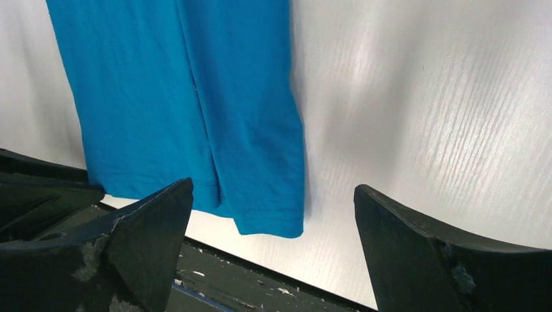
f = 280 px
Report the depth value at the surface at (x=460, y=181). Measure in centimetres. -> 17.4
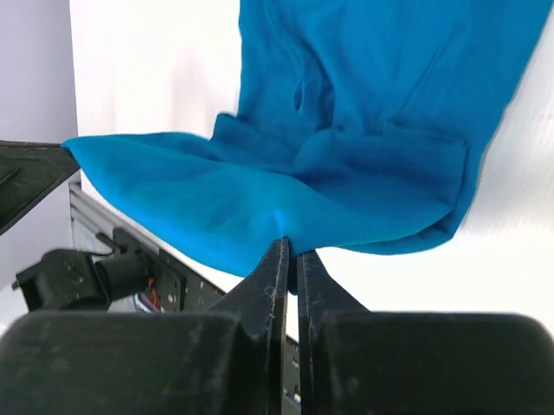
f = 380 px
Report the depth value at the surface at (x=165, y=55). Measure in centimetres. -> 44.6
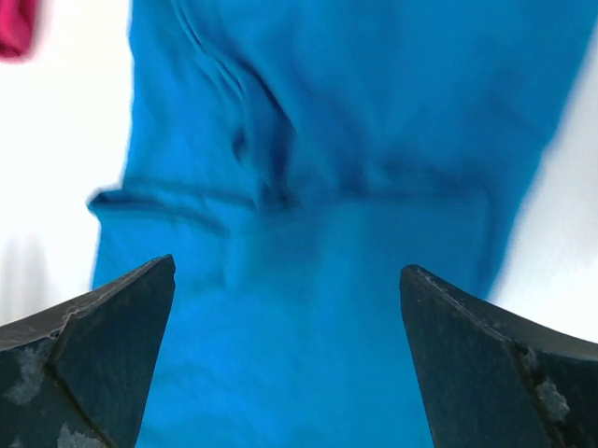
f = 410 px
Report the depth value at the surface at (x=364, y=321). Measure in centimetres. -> 20.1
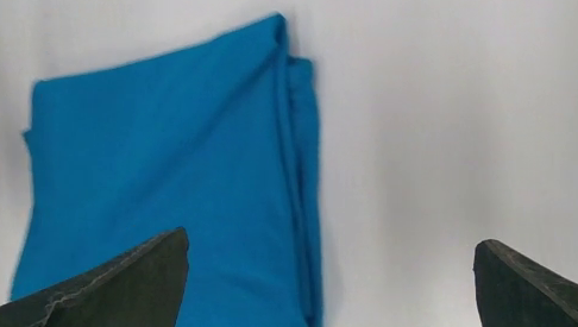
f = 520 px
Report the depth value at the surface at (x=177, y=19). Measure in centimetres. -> 39.6
